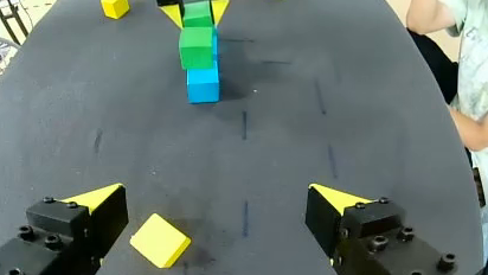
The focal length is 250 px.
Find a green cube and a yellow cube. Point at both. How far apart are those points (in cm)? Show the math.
Green cube: at (196, 43), depth ≈ 22.0 cm
Yellow cube: at (155, 240), depth ≈ 14.7 cm
Gap across the image ≈ 14.8 cm
Depth gap = 22.0 - 14.7 = 7.3 cm
Distance = √(gap across the image² + depth gap²) = √(14.8² + 7.3²) = 16.5 cm
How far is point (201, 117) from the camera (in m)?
0.243
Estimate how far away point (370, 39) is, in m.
0.325
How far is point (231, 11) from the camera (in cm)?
35.3
